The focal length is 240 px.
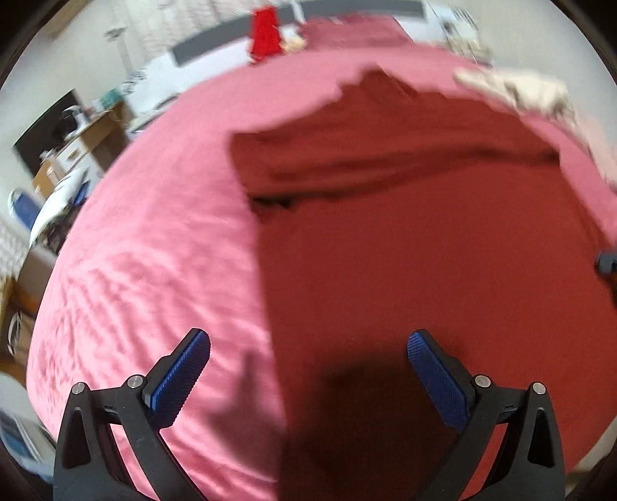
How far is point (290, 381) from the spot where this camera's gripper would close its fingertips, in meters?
0.047

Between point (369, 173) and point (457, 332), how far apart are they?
158mm

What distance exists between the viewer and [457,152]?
0.692 feet

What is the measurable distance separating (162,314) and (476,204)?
0.316m

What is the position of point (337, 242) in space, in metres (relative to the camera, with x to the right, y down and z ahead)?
(0.023, -0.012, 0.185)

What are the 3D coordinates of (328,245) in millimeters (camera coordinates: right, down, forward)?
(16, -9, 184)

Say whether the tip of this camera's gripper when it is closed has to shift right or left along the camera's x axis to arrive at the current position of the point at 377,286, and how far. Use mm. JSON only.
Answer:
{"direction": "right", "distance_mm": 48}

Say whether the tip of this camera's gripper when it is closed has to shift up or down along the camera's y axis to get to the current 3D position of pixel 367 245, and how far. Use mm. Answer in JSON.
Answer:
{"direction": "up", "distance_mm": 44}

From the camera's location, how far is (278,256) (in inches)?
7.49

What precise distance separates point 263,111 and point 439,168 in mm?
370

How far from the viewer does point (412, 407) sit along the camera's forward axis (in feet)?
0.360

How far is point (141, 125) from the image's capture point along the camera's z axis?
1.225 metres

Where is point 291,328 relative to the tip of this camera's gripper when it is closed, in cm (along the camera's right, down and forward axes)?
(-1.1, 1.4, 2.5)

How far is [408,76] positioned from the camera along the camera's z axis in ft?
1.376

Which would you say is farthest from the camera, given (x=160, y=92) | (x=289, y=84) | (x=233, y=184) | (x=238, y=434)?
(x=160, y=92)

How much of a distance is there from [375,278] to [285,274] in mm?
67

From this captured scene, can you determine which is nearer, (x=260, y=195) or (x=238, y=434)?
(x=238, y=434)

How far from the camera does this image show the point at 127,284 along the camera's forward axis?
9.00 inches

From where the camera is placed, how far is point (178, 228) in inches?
10.03

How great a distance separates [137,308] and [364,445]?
0.812 ft

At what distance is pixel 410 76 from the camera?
41.8cm

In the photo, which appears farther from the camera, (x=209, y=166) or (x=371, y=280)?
(x=209, y=166)

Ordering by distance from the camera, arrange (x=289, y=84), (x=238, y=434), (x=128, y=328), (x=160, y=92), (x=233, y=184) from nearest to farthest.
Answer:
(x=238, y=434) → (x=128, y=328) → (x=233, y=184) → (x=289, y=84) → (x=160, y=92)

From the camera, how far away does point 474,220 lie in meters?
0.167

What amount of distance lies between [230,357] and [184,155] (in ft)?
1.348

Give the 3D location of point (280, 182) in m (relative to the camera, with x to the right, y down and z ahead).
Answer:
(-0.027, -0.073, 0.223)
